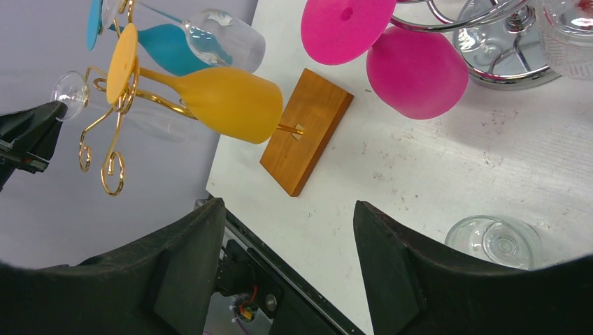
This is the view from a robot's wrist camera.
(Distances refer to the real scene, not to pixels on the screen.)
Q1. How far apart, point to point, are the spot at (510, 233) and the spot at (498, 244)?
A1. A straight line from the spot at (510, 233) to the spot at (498, 244) would be 2.0 cm long.

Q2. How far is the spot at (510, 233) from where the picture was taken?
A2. The range from the camera to the spot at (510, 233) is 25.7 cm.

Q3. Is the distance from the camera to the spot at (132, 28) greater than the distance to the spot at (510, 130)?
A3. No

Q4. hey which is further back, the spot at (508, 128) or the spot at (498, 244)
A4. In this photo, of the spot at (508, 128) and the spot at (498, 244), the more distant one is the spot at (508, 128).

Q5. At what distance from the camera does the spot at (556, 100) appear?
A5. The spot at (556, 100) appears at a camera distance of 32.3 cm.

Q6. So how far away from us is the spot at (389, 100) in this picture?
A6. The depth of the spot at (389, 100) is 29.8 cm.

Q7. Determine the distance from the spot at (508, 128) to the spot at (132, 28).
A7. The spot at (508, 128) and the spot at (132, 28) are 41.2 cm apart.

